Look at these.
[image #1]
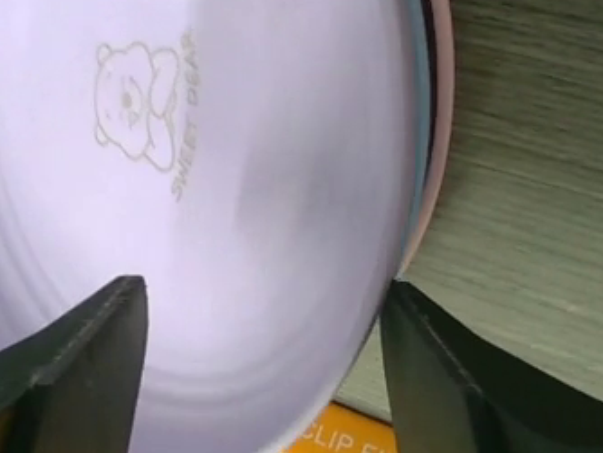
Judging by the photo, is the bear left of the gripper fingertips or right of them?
Left.
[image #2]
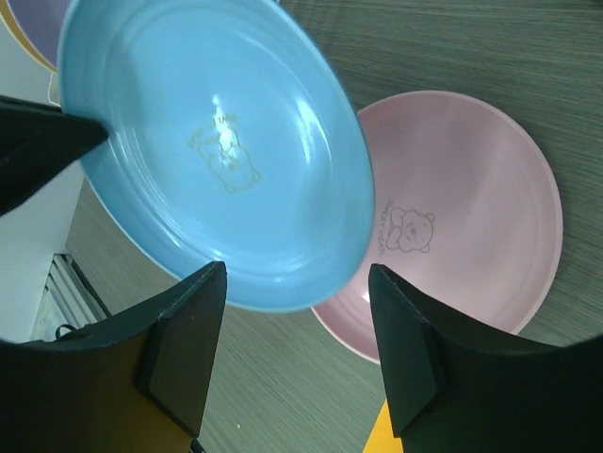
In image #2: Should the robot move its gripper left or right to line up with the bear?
Right.
